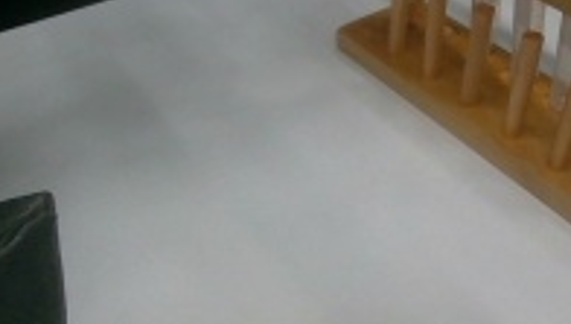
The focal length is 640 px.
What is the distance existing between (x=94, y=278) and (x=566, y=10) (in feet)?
0.815

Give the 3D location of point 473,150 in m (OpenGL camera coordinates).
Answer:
(0.101, 0.006, -0.338)

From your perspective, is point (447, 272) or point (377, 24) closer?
point (447, 272)

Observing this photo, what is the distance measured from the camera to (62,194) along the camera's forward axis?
0.329m

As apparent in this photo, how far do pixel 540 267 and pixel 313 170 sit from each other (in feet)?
0.397

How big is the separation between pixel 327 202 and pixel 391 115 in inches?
3.10

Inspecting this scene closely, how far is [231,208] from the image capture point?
31.6 centimetres

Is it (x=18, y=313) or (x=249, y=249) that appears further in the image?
(x=249, y=249)

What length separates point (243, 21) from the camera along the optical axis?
1.466 feet

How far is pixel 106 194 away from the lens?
32.7 centimetres

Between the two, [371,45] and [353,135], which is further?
[371,45]

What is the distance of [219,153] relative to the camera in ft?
1.140

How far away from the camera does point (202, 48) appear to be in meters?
0.424

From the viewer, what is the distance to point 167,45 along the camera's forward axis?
42.8 cm

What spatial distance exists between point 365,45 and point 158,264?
0.614 ft

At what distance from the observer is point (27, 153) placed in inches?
13.95

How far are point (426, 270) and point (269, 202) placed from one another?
0.277ft

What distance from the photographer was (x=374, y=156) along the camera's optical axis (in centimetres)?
33.9

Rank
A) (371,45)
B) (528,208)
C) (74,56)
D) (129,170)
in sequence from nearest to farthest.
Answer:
(528,208) → (129,170) → (371,45) → (74,56)

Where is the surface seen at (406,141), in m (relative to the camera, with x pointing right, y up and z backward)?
(0.066, 0.011, -0.346)

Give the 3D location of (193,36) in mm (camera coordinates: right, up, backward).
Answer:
(-62, 85, -435)

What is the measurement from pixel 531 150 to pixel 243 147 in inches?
5.93

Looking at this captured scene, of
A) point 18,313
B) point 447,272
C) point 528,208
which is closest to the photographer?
point 18,313
